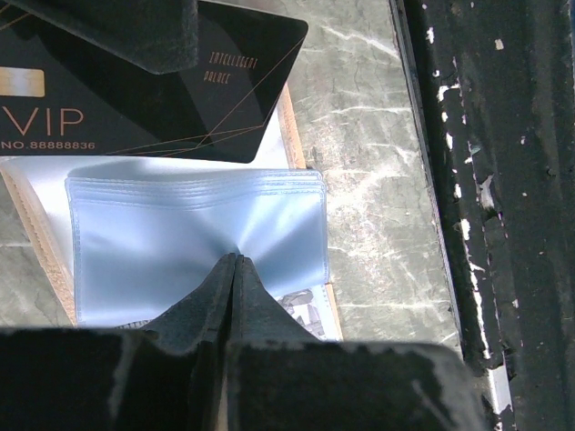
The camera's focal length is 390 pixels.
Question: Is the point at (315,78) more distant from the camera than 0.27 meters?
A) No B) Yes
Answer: A

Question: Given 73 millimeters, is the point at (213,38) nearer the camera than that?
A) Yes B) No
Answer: B

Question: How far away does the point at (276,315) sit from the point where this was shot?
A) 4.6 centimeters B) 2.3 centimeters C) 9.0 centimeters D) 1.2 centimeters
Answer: C

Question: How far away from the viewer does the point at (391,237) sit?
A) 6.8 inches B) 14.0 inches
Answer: A

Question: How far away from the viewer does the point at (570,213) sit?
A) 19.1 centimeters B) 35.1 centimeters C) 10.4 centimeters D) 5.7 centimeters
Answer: A

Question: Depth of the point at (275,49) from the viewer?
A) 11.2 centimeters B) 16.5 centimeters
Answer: A

